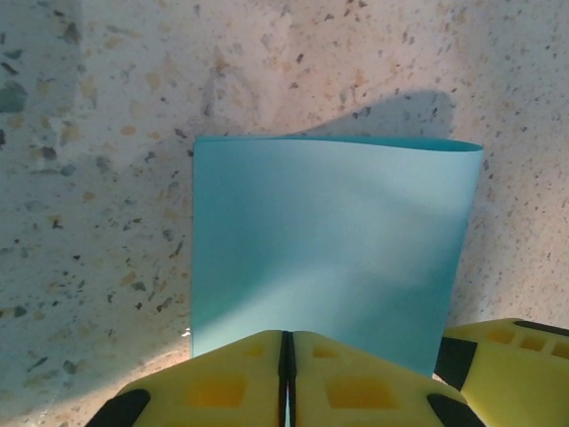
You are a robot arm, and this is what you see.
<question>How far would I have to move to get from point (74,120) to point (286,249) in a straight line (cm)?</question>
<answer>5.7 cm</answer>
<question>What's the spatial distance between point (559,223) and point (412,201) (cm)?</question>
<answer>15.9 cm</answer>
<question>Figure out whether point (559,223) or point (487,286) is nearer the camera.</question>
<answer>point (487,286)</answer>
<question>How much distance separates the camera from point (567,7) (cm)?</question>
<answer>15.3 cm</answer>
